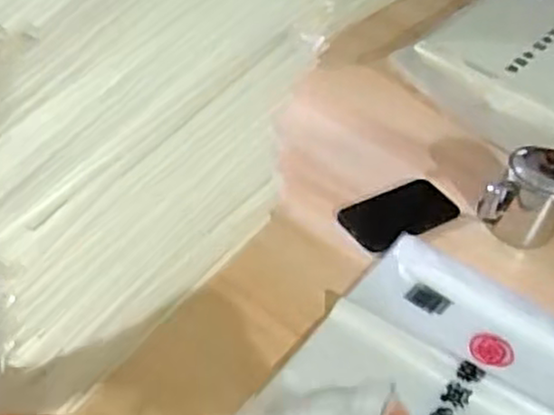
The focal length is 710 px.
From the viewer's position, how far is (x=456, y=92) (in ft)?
3.481

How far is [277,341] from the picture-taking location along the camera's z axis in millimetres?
734

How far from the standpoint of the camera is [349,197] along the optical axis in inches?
36.08

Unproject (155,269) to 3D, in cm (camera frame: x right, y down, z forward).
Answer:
(-11.1, 5.7, 63.8)

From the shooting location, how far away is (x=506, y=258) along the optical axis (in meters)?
0.870

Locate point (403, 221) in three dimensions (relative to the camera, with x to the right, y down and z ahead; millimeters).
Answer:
(153, 18, 882)

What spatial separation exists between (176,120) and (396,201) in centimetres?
44.7

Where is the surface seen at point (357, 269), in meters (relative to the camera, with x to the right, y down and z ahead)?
(0.091, 0.072, 0.813)

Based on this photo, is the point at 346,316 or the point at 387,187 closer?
the point at 346,316

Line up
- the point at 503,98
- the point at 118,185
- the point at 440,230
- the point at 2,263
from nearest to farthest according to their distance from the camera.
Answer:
1. the point at 2,263
2. the point at 118,185
3. the point at 440,230
4. the point at 503,98

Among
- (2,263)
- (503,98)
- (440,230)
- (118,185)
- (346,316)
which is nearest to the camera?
(2,263)

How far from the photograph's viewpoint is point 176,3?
0.457 m

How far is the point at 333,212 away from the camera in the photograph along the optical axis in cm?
88.4

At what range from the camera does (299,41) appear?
66.3 cm

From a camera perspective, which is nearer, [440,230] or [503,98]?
[440,230]

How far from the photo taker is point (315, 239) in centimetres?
84.2

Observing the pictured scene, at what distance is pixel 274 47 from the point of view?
0.623 meters

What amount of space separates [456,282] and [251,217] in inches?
9.63

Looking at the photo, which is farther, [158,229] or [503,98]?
[503,98]

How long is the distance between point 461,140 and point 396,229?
208 millimetres

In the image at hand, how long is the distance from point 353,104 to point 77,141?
670mm

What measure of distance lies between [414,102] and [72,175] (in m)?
0.706

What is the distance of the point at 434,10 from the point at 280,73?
749 millimetres
